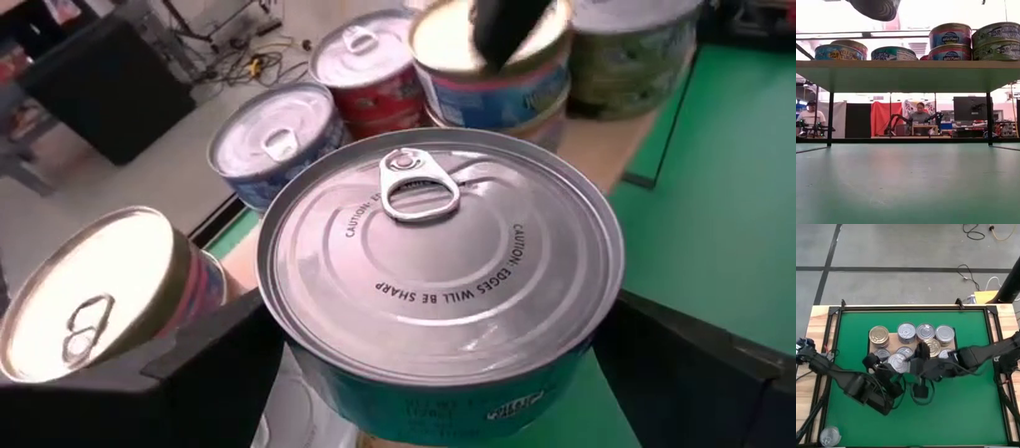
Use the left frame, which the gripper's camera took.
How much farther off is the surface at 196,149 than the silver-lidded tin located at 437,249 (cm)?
My estimate is 213.2 cm.
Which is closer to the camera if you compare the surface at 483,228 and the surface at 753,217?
The surface at 483,228 is in front.
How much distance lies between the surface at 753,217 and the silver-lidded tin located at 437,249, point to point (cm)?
About 38.3 cm apart.
